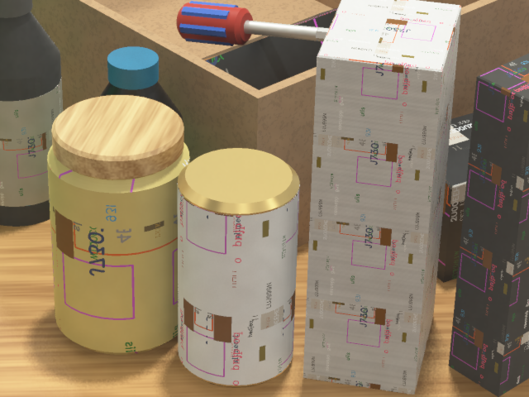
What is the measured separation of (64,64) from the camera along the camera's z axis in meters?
1.161

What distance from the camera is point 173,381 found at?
0.977 metres

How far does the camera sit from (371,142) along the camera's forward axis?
2.931ft

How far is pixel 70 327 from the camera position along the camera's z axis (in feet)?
3.260

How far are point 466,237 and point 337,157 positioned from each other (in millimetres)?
94

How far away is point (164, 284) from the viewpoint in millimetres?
977

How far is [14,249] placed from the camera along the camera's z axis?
1.088 metres

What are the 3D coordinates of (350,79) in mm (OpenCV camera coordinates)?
(43, -60, 877)

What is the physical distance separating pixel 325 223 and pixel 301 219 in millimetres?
163

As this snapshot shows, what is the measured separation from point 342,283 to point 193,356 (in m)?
0.096

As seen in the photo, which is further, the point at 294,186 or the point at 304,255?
the point at 304,255

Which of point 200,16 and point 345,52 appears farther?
point 200,16

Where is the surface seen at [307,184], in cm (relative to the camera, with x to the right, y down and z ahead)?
(2.6, -0.9, 107.7)

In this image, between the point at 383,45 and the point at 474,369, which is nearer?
the point at 383,45

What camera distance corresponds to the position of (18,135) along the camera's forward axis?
1076 millimetres

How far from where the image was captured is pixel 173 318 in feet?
3.265

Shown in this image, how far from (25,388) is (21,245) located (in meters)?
0.146
